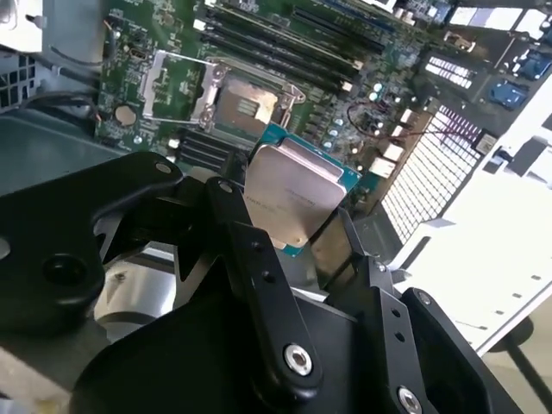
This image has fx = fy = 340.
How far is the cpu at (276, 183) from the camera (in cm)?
15.0
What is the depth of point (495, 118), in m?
0.231
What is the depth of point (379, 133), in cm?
35.5
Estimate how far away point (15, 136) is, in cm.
31.9
